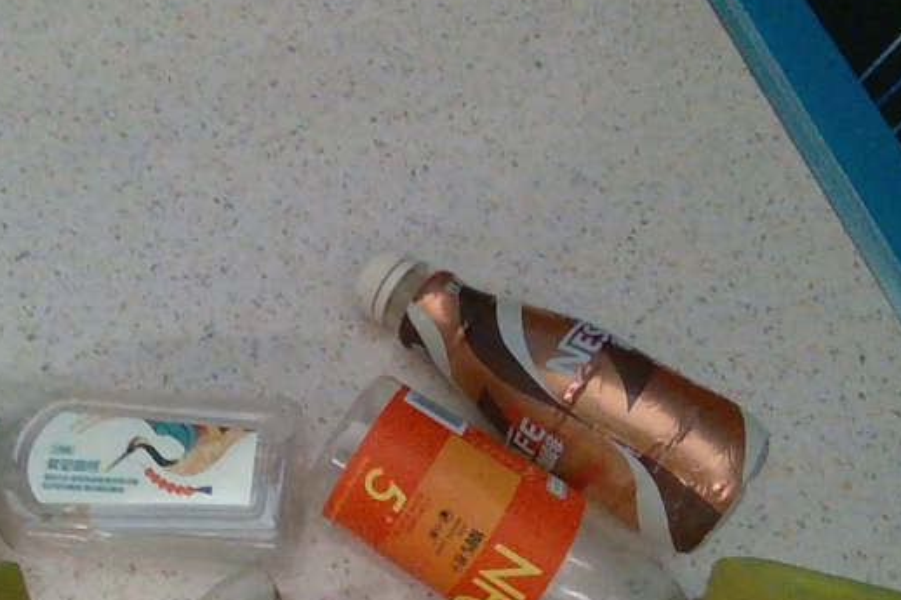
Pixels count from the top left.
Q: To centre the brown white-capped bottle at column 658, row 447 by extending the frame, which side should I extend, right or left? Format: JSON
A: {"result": "right"}
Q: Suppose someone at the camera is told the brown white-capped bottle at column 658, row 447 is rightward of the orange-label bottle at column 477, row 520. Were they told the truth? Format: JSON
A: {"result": "yes"}
